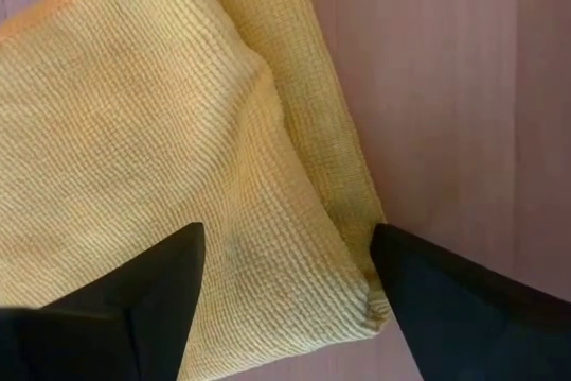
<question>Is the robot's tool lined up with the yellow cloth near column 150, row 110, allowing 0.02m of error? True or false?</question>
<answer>False</answer>
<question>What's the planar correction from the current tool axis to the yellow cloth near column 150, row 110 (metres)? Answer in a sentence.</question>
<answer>The alignment correction needed for the yellow cloth near column 150, row 110 in gripper coordinates is 0.047m left and 0.040m up.</answer>
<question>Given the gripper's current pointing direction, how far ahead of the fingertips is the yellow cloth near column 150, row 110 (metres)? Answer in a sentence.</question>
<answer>The fingertips would draw level with the yellow cloth near column 150, row 110 after a forward move of 0.028m.</answer>
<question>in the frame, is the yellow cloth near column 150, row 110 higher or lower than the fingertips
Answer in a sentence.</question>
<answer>In the frame, the yellow cloth near column 150, row 110 appears higher than the fingertips.</answer>
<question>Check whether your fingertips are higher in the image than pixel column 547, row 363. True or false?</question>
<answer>True.</answer>
